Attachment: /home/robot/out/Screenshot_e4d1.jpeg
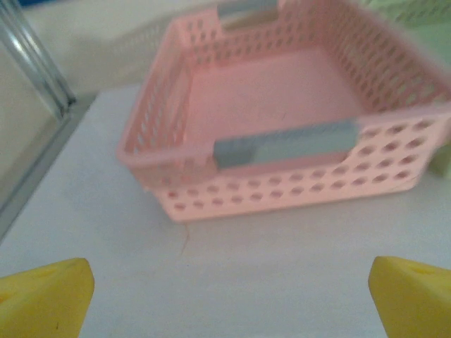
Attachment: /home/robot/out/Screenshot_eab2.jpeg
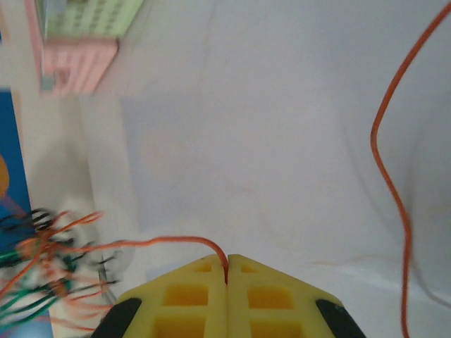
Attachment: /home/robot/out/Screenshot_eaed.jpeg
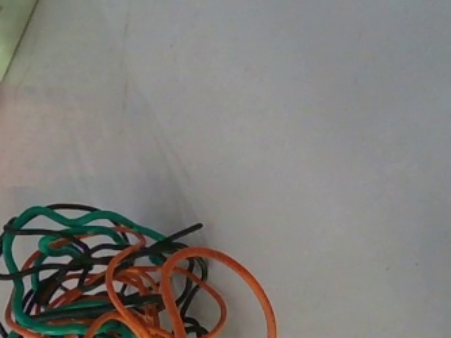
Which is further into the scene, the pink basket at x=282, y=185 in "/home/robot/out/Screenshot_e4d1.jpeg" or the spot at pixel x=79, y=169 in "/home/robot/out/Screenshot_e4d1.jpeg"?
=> The spot at pixel x=79, y=169 in "/home/robot/out/Screenshot_e4d1.jpeg"
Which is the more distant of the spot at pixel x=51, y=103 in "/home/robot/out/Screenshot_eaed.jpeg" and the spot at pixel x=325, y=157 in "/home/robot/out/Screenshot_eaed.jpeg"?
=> The spot at pixel x=51, y=103 in "/home/robot/out/Screenshot_eaed.jpeg"
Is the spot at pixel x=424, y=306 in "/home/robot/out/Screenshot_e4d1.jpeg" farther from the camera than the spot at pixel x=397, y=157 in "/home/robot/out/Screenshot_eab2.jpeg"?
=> Nope
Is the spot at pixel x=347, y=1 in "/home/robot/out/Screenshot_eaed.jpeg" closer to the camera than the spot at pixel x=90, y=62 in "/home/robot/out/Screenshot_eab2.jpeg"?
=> Yep
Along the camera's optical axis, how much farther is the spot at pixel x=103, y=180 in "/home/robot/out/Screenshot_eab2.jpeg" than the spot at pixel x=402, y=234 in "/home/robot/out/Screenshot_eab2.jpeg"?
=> 0.438 meters
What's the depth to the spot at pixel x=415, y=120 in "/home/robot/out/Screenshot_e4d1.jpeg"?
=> 0.147 meters
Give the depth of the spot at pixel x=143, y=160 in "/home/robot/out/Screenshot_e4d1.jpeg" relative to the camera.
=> 0.168 meters
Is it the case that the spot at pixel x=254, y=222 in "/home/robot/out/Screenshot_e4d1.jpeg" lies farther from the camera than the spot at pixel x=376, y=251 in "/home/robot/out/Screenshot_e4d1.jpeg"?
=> Yep
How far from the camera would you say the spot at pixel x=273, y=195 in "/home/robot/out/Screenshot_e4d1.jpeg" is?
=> 0.199 meters
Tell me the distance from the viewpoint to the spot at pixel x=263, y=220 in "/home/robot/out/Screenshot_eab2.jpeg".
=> 0.167 meters
